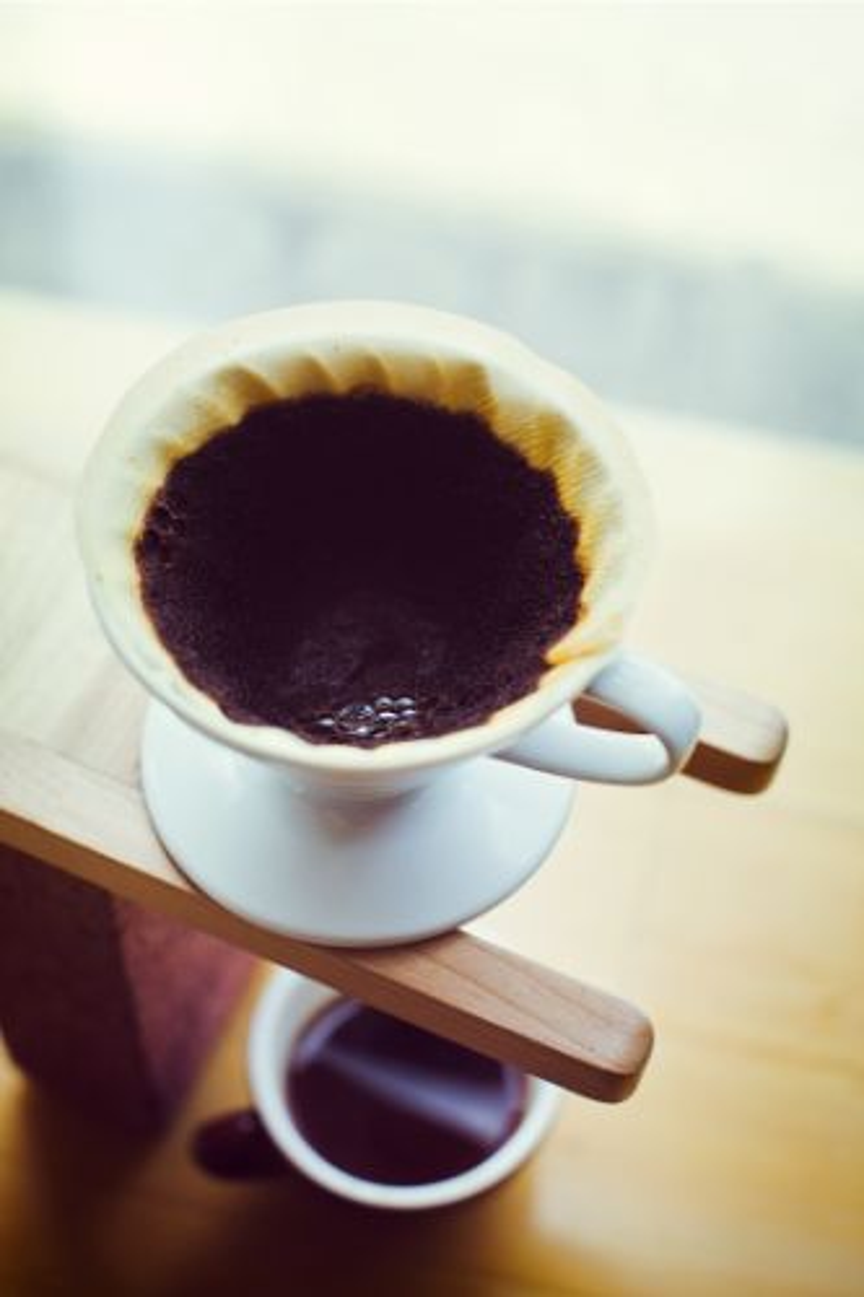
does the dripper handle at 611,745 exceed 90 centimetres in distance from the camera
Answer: no
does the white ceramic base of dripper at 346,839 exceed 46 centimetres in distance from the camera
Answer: yes
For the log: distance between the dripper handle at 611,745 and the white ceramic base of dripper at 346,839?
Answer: The distance of the dripper handle at 611,745 from the white ceramic base of dripper at 346,839 is about 6.3 centimetres.
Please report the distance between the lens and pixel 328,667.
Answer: Measured from the camera, pixel 328,667 is 57.1 centimetres away.
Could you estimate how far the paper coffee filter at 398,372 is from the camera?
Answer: From the look of it, the paper coffee filter at 398,372 is 57.4 centimetres from the camera.
